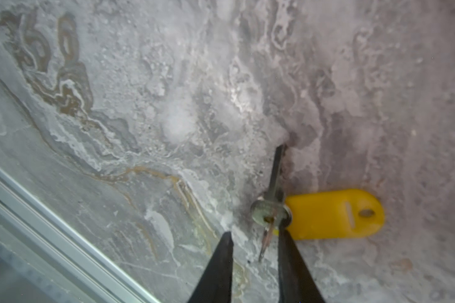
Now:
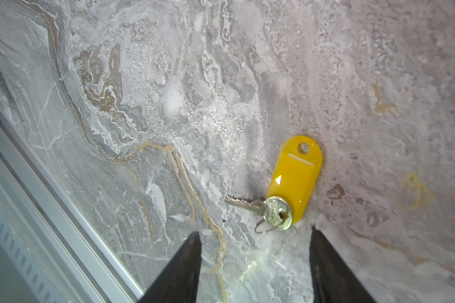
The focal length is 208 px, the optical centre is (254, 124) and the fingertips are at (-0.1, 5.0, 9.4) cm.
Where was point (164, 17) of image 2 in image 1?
out of view
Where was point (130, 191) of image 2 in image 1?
[123, 212]
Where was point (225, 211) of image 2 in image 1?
[251, 254]
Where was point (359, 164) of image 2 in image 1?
[445, 247]
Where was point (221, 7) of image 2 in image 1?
out of view
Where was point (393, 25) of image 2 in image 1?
out of view
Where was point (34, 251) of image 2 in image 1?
[9, 245]
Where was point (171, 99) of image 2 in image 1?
[175, 120]
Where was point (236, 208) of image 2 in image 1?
[265, 253]
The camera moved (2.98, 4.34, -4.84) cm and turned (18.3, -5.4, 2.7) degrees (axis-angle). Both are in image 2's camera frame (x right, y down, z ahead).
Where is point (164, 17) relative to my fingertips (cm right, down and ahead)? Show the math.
In image 1: out of view, so can't triangulate
Depth by eye ≈ 13.0 cm
Right of the camera ≈ -5.6 cm
Down from the camera ≈ -6.3 cm
Offset = (right, down, depth) - fingertips = (-5.6, -6.3, 13.0) - (-0.1, 5.0, 9.4) = (-5.5, -11.3, 3.6) cm
Would the fingertips close on that exact spot? no
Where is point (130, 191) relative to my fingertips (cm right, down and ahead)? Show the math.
In image 1: (123, 212)
Lens distortion: small
Corrected for the turn = (123, 212) rotated by (-18.3, 5.4, -2.7) degrees = (131, 305)
Parallax in y = 305 - 191 = 114 px
Pixels from centre = 305 - 124 = 181 px
Depth = (focal length * move down - pixels from centre * move ahead) / parallax = (208 * 4.34 - 181 * (-4.84)) / 114 = (902.72 - (-876.04)) / 114 = 1778.76 / 114 = 15.6 cm
Right of the camera ≈ -9.4 cm
Down from the camera ≈ 4.7 cm
Offset = (right, down, depth) - fingertips = (-9.4, 4.7, 15.6) - (-0.1, 5.0, 9.4) = (-9.3, -0.3, 6.2) cm
Would the fingertips close on that exact spot? no
